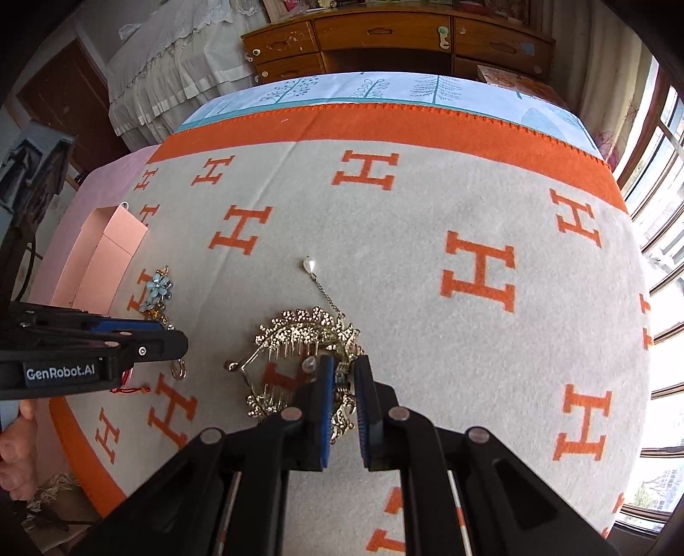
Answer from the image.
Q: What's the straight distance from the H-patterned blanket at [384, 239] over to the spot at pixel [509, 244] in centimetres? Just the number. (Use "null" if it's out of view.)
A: 8.2
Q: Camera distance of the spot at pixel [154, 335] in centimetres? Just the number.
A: 12.2
